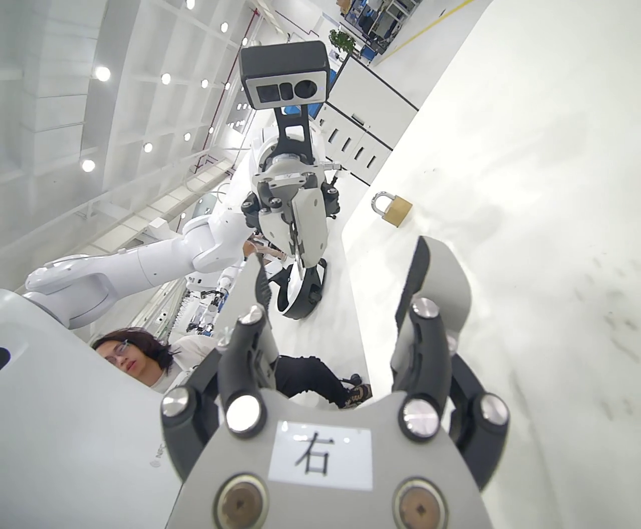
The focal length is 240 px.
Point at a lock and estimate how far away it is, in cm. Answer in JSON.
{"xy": [392, 208], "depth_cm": 39.4}
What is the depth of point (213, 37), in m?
4.545
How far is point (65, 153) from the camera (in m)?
2.931
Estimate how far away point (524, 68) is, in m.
0.278
